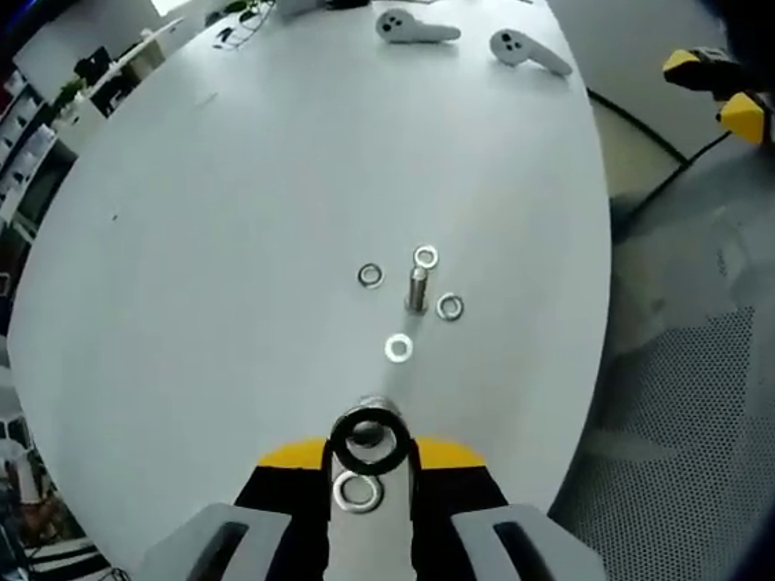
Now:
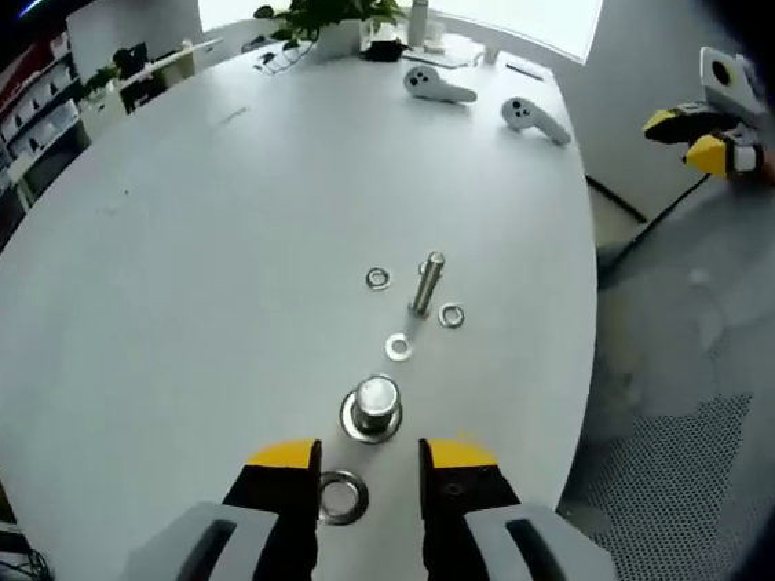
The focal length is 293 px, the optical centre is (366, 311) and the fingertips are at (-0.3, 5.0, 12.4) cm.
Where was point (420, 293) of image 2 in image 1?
[413, 296]
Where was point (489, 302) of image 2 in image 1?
[489, 287]
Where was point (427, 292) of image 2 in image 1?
[419, 296]
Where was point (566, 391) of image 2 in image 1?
[574, 365]
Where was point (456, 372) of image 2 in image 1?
[457, 366]
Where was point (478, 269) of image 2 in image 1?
[476, 249]
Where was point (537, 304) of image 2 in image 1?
[542, 280]
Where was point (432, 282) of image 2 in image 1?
[422, 289]
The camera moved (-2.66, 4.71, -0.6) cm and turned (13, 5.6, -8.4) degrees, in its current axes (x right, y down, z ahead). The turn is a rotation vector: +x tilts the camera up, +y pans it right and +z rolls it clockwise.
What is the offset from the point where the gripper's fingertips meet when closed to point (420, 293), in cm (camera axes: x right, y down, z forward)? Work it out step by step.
Match in image 1: (413, 296)
Lens distortion: small
With the camera's turn undone = (413, 296) rotated by (-13, -5.6, 8.4) degrees = (381, 368)
Shift in y = 368 − 293 = 75 px
Pixels from centre = 368 − 311 = 57 px
Depth = (focal length × move down − pixels from centre × move ahead) / shift = (293 × 4.71 − 57 × (-0.6)) / 75 = (1380.03 − (-34.2)) / 75 = 1414.23 / 75 = 18.9 cm
Right of the camera = (x − centre x) × depth / focal length = (420 − 366) × 18.9 / 293 = 3.5 cm
Down from the camera = (y − centre y) × depth / focal length = (293 − 311) × 18.9 / 293 = -1.2 cm
Offset = (right, down, depth) − fingertips = (3.5, -1.2, 18.9) − (-0.3, 5.0, 12.4) = (3.8, -6.2, 6.5) cm
Between the fingers? no
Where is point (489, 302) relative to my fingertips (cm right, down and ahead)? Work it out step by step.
Match in image 1: (489, 287)
Lens distortion: small
With the camera's turn undone = (489, 287) rotated by (-13, -5.6, 8.4) degrees = (455, 369)
Shift in y = 369 − 302 = 67 px
Pixels from centre = 369 − 311 = 58 px
Depth = (focal length × move down − pixels from centre × move ahead) / shift = (293 × 4.71 − 58 × (-0.6)) / 67 = (1380.03 − (-34.8)) / 67 = 1414.83 / 67 = 21.1 cm
Right of the camera ≈ 9.4 cm
Down from the camera ≈ -0.7 cm
Offset = (right, down, depth) − fingertips = (9.4, -0.7, 21.1) − (-0.3, 5.0, 12.4) = (9.7, -5.7, 8.7) cm
Between the fingers? no
